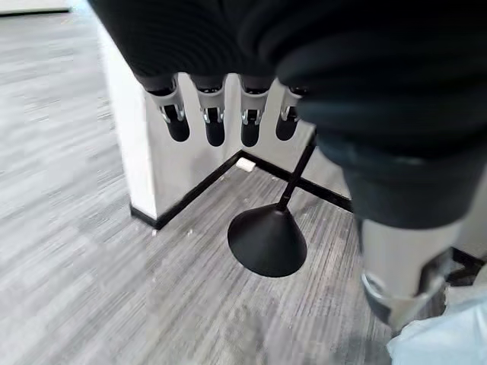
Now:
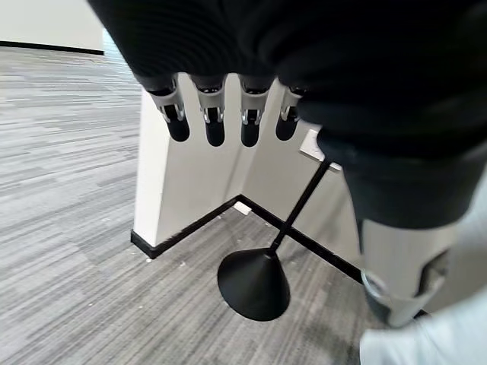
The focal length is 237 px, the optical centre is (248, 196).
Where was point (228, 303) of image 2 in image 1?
[243, 264]
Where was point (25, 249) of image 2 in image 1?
[24, 239]
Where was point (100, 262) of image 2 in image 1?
[104, 241]
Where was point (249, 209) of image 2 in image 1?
[253, 164]
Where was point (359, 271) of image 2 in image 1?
hidden
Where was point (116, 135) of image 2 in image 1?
[97, 103]
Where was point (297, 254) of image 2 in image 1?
[309, 205]
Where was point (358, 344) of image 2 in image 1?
hidden
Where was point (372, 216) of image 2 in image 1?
on the gripper
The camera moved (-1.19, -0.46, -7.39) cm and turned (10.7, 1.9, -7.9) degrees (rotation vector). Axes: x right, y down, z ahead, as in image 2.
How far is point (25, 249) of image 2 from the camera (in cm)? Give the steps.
Match in image 1: (24, 239)
Lens distortion: small
Without the rotation = (24, 239) rotated by (-10.7, -1.9, 7.9) degrees = (-8, 254)
Parallax in x = -8 - 25 = -33 px
Pixels from centre = -8 - 248 = -256 px
Depth = (focal length × move right - pixels from centre × move ahead) / parallax = (237 × (-1.19) - (-256) × (-7.39)) / (-33) = (-282.03 - 1891.84) / (-33) = -2173.87 / (-33) = 65.9 cm
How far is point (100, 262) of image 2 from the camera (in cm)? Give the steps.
Match in image 1: (104, 241)
Lens distortion: small
Without the rotation = (104, 241) rotated by (-10.7, -1.9, 7.9) degrees = (77, 268)
Parallax in x = 77 - 100 = -23 px
Pixels from centre = 77 - 248 = -171 px
Depth = (focal length × move right - pixels from centre × move ahead) / parallax = (237 × (-1.19) - (-171) × (-7.39)) / (-23) = (-282.03 - 1263.69) / (-23) = -1545.72 / (-23) = 67.2 cm
